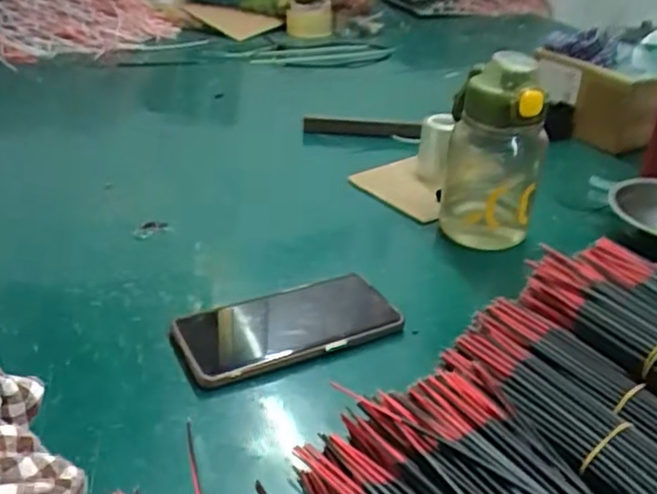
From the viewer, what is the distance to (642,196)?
63.3 centimetres

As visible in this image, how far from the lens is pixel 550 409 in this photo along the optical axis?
0.39 metres

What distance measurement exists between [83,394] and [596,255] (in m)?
0.38

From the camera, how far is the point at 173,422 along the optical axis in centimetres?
39.0

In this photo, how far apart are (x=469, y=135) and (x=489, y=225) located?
9.0cm

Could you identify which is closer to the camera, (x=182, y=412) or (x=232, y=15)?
(x=182, y=412)

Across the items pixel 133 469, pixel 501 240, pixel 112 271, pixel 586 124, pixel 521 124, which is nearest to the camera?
pixel 133 469

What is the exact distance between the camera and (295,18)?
1.31 meters

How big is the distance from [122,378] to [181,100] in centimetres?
65.2

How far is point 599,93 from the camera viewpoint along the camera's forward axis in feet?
2.62

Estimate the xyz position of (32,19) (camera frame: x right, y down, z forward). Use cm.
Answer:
(-50.0, -38.5, 106.5)

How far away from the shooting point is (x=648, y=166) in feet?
2.34

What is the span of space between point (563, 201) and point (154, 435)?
53.1 centimetres

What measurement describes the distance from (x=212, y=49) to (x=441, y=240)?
71.9 cm

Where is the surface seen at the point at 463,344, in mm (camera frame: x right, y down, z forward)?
(94, 68, 440)

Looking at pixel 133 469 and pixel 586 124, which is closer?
pixel 133 469

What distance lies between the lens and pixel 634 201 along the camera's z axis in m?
0.63

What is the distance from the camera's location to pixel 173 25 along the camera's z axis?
1.26m

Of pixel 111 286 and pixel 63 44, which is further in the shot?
pixel 111 286

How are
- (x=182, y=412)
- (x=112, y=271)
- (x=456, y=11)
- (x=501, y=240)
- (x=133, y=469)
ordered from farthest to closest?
(x=456, y=11), (x=112, y=271), (x=501, y=240), (x=182, y=412), (x=133, y=469)

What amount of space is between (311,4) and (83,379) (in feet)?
3.71

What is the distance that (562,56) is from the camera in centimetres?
83.5

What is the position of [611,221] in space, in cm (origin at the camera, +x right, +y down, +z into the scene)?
(30.0, -2.7, 66.6)
